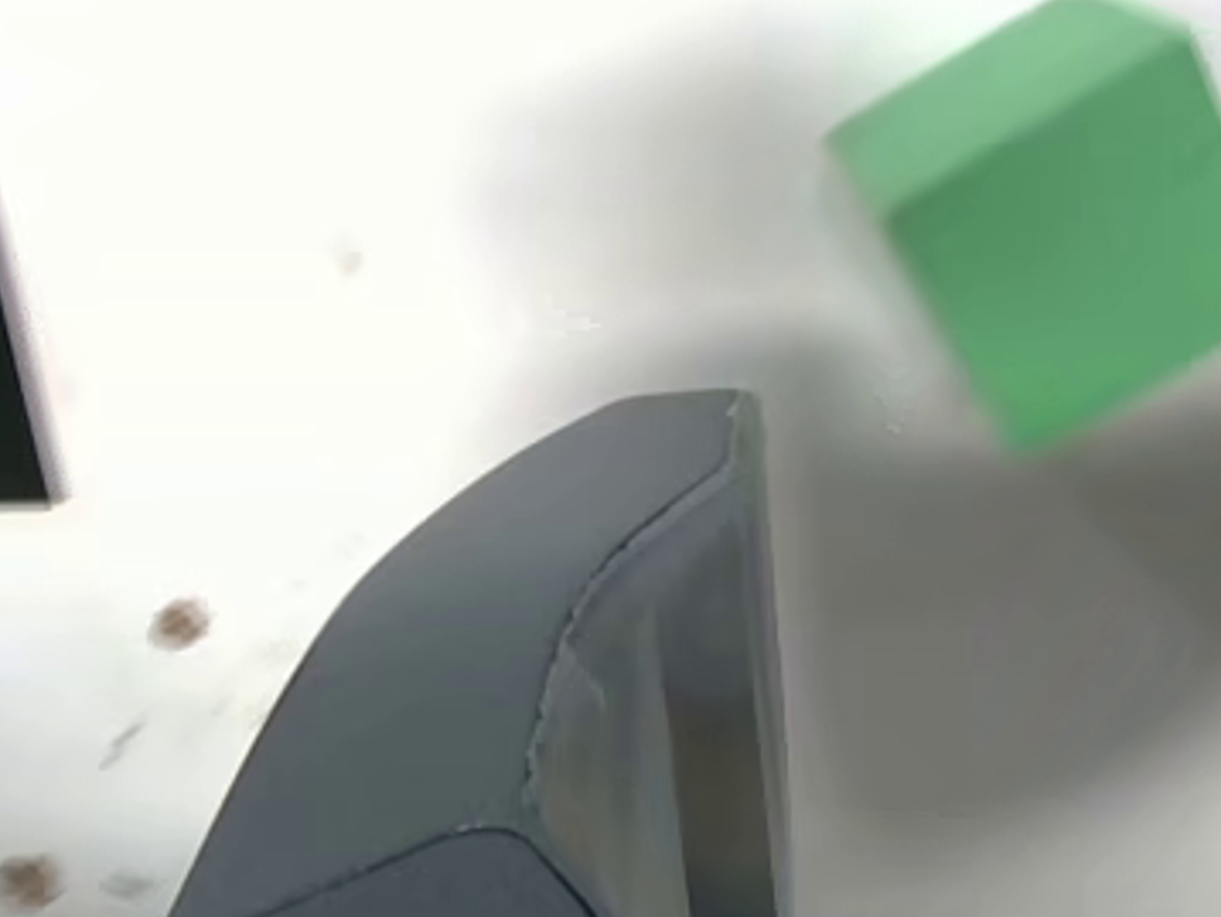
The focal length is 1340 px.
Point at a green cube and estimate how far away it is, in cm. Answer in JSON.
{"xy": [1062, 213], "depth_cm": 15.5}
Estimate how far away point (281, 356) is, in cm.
19.5
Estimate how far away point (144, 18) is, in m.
0.17
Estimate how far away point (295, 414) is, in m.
0.20
